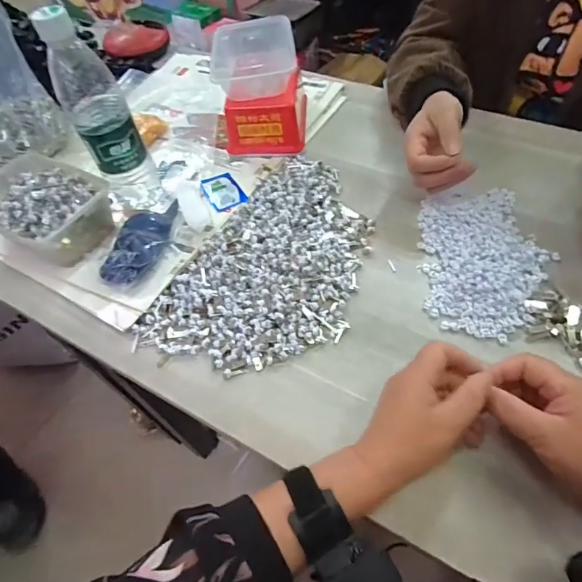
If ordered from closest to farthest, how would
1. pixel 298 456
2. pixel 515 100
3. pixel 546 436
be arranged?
pixel 546 436, pixel 298 456, pixel 515 100

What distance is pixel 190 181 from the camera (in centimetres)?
56.1

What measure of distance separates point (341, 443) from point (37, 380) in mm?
1124

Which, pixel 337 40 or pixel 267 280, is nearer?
pixel 267 280

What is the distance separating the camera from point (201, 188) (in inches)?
21.75

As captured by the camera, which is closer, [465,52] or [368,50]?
[465,52]

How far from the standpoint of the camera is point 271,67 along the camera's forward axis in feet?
1.928

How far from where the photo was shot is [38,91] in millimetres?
562

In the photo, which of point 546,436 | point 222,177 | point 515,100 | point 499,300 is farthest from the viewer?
point 515,100

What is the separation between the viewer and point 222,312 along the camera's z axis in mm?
433

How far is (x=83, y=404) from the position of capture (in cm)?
123.9

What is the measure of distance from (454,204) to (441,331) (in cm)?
18.3

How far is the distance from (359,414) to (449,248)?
223 millimetres

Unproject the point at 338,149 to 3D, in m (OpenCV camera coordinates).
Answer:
(0.070, -0.206, 0.591)

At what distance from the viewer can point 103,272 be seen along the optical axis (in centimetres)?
46.1

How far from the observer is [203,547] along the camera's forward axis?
0.267m

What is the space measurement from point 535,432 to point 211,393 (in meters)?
0.273

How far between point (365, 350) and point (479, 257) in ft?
0.546

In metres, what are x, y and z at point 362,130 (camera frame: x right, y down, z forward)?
(0.109, -0.245, 0.616)

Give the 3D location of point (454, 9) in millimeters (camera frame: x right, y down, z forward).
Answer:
(260, -449, 640)

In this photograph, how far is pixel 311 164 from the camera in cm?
57.1

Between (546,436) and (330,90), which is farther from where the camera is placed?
(330,90)

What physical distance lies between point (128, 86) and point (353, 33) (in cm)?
144.6
